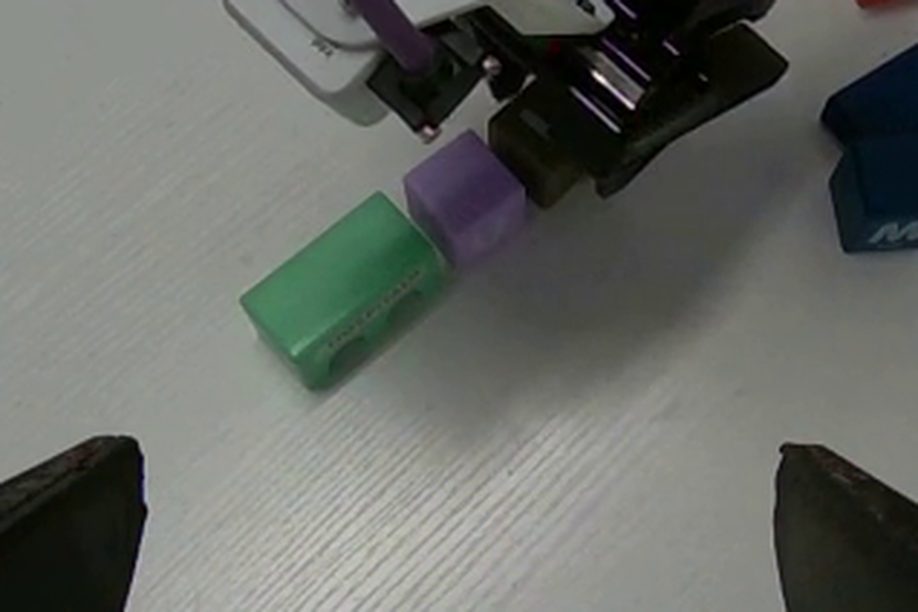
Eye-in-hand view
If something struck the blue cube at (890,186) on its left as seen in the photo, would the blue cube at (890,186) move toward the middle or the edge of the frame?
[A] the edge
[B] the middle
A
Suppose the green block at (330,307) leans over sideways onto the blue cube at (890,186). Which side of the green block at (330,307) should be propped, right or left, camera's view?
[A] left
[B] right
B
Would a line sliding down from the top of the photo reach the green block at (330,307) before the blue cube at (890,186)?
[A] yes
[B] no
B
